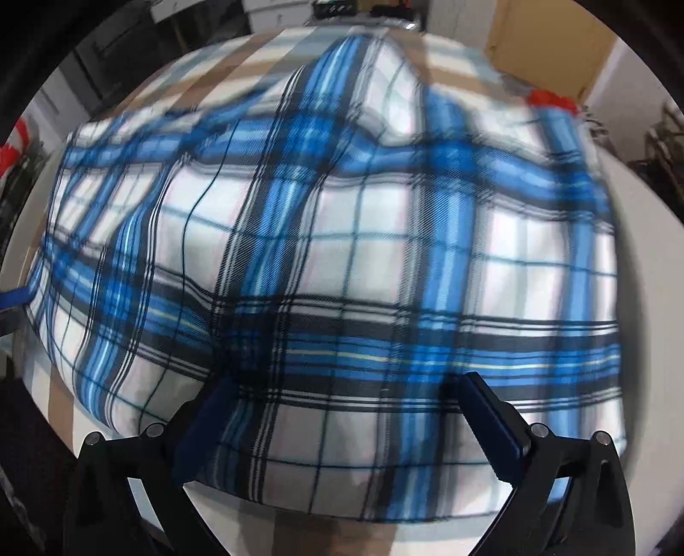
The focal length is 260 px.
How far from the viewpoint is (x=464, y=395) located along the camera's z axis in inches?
3.79

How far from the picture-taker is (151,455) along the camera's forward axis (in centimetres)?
4.7

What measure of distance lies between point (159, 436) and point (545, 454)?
0.112 metres

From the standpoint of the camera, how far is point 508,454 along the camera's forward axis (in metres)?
0.059

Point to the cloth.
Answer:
(364,239)

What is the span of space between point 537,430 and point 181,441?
0.358ft

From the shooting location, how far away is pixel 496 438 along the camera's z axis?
0.223ft

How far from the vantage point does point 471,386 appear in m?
0.092

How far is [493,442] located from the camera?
0.227 feet

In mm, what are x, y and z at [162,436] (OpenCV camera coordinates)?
(-56, 42, 55)

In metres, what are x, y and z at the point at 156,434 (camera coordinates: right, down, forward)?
(-0.059, 0.042, 0.056)

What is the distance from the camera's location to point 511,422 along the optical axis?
0.218 ft

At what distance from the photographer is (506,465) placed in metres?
0.058
